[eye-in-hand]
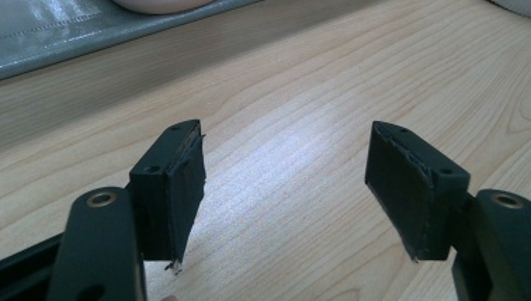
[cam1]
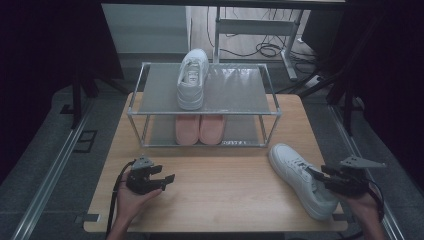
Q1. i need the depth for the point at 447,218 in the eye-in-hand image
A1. 3.1 inches

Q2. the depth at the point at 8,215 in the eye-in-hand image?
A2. 5.2 inches

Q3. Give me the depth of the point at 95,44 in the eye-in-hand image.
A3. 7.3 inches

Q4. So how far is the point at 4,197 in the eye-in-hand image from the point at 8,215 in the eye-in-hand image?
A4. 0.4 inches

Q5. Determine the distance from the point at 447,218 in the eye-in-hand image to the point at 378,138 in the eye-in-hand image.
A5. 1.3 inches

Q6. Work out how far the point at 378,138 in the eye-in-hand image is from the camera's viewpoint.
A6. 4.0 inches

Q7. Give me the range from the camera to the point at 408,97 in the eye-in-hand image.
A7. 8.9 inches

